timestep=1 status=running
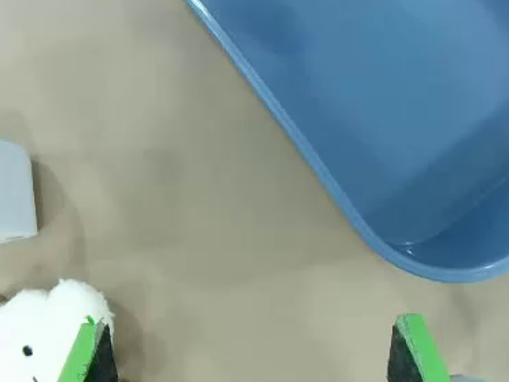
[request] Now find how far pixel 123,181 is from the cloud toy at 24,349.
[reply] about 9.9 centimeters
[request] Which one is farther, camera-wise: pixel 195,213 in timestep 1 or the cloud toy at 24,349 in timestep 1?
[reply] pixel 195,213 in timestep 1
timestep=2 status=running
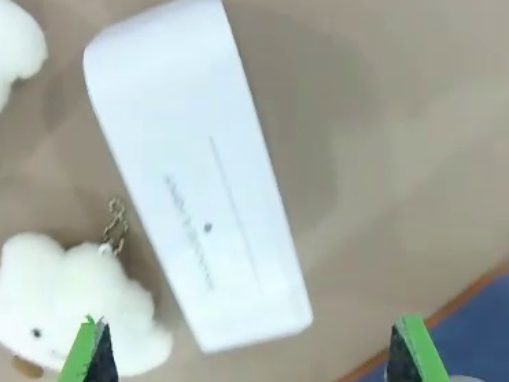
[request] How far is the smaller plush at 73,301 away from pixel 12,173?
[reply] about 6.7 centimeters
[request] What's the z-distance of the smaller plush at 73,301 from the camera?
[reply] about 21.5 centimeters
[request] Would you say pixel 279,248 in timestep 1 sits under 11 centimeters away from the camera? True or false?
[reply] false
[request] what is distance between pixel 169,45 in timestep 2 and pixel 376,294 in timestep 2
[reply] about 20.5 centimeters
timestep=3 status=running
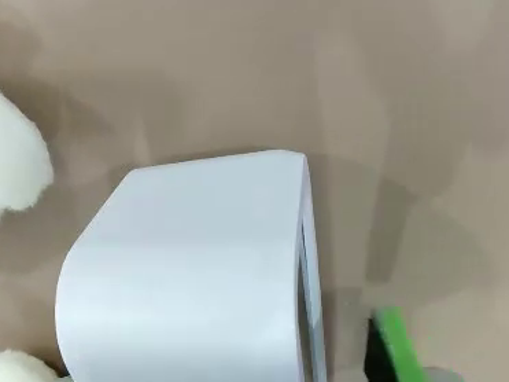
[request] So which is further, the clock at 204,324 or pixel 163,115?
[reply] pixel 163,115
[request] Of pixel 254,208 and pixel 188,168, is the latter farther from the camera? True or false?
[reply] true
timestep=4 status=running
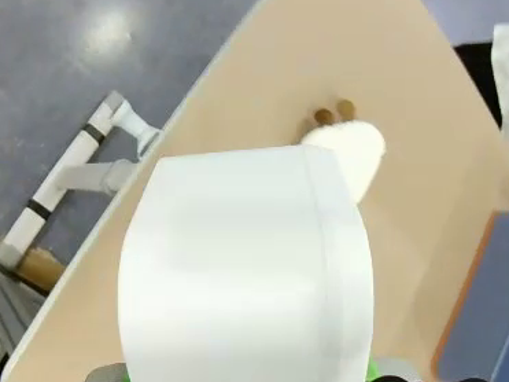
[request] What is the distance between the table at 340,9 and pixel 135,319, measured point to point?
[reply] about 44.8 centimeters
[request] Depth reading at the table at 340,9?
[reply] about 46.8 centimeters
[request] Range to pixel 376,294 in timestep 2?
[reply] about 28.8 centimeters
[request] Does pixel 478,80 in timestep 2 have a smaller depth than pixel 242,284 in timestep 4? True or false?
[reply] false
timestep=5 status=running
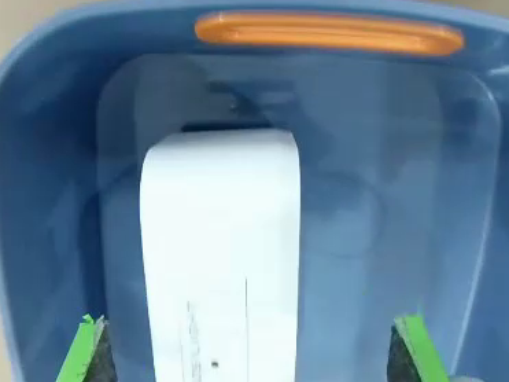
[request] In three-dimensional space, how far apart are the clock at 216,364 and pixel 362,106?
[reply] about 12.1 centimeters
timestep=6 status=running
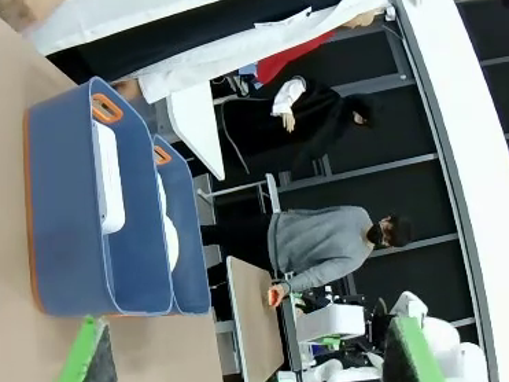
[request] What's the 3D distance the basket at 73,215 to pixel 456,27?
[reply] about 428.4 centimeters
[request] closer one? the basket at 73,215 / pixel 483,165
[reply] the basket at 73,215
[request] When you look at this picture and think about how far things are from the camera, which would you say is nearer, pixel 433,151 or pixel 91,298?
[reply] pixel 91,298
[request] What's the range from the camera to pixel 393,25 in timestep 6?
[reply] about 417.7 centimeters
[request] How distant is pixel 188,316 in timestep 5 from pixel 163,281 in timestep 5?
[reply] about 1.4 centimeters
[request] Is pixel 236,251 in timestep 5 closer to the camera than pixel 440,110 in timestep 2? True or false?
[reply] true
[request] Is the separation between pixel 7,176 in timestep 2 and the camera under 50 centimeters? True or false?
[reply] true
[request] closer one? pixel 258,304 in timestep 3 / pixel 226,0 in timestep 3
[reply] pixel 258,304 in timestep 3
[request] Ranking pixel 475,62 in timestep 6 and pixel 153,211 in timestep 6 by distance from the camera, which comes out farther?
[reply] pixel 475,62 in timestep 6
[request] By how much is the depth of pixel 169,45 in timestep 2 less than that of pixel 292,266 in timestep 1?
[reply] 9.6 centimeters
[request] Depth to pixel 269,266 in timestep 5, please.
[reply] about 14.5 centimeters
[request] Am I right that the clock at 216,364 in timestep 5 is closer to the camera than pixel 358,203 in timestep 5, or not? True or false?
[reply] true
